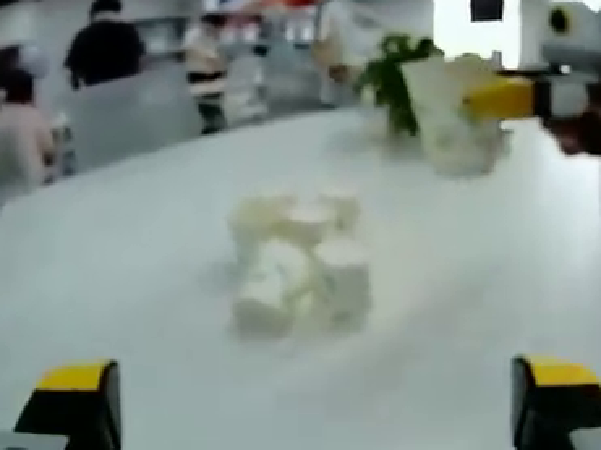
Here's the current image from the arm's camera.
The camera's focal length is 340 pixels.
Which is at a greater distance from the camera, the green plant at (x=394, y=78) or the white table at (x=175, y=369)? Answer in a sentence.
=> Ranking the green plant at (x=394, y=78) and the white table at (x=175, y=369) by depth, the farther comes out as the green plant.
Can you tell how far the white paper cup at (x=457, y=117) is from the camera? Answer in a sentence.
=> The white paper cup at (x=457, y=117) sits 20.1 centimeters from the camera.
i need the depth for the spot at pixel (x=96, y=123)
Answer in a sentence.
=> The picture puts the spot at pixel (x=96, y=123) at a depth of 91.8 centimeters.
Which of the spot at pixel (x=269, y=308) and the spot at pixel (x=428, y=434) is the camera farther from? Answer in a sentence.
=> Of the pair the spot at pixel (x=269, y=308) and the spot at pixel (x=428, y=434), the one farther out is the spot at pixel (x=269, y=308).
